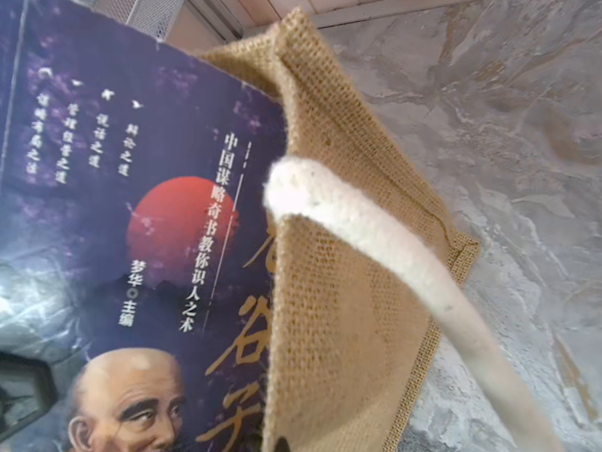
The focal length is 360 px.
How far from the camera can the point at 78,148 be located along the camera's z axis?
9.8cm

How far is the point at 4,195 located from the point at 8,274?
2.1 centimetres

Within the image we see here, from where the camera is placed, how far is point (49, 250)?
0.098 m

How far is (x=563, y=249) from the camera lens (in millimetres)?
267

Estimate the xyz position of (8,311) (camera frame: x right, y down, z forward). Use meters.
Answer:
(-0.084, 0.023, 0.095)

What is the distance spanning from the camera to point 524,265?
276 mm

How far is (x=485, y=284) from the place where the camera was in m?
0.285

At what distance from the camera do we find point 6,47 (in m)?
0.087

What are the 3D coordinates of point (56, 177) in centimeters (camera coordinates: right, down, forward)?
(-6.9, -1.3, 9.6)

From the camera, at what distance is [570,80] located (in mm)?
304

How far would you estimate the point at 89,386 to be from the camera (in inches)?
4.30

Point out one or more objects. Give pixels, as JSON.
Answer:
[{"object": "white rope handle", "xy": [414, 270]}]

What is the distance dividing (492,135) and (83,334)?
327 millimetres

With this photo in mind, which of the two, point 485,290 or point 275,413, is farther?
point 485,290

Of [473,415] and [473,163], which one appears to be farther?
[473,163]

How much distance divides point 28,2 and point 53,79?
0.65 inches

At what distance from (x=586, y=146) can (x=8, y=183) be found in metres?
0.341
